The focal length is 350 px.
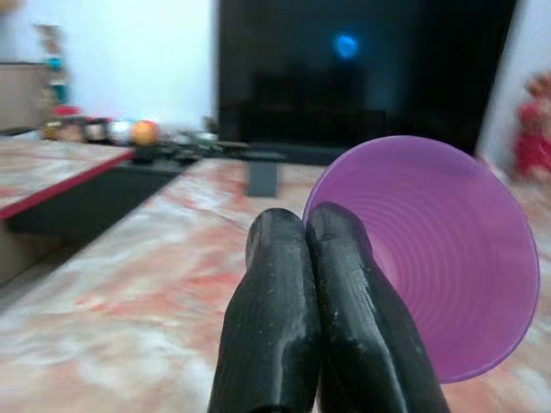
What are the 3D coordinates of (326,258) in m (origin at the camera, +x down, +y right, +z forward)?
(0.011, 0.010, 0.073)

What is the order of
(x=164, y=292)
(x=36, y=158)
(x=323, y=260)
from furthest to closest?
(x=36, y=158) > (x=164, y=292) > (x=323, y=260)

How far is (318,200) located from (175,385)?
23.4 centimetres

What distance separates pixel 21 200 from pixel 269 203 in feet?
1.391

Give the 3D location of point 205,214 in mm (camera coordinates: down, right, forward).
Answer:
(11, -119, 579)

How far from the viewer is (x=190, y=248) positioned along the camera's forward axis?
0.474 metres

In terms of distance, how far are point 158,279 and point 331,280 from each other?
375 mm

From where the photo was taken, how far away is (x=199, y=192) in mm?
673

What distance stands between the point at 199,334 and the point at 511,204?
28.7cm

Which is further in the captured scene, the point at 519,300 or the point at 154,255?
the point at 154,255

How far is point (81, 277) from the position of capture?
399mm

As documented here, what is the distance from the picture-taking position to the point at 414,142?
0.116 metres

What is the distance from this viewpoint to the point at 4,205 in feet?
1.867

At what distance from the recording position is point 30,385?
0.879 ft

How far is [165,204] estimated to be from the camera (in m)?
0.609

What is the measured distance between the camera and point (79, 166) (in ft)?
2.682

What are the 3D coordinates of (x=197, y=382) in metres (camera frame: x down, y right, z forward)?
(0.139, -0.064, 0.278)

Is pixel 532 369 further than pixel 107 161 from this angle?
No

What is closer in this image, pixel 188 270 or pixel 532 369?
pixel 532 369

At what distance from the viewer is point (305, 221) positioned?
10.0 cm

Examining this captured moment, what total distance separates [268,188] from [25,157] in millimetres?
635

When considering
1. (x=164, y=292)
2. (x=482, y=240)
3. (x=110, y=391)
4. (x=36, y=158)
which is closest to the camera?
(x=482, y=240)

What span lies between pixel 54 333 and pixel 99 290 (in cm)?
6.8
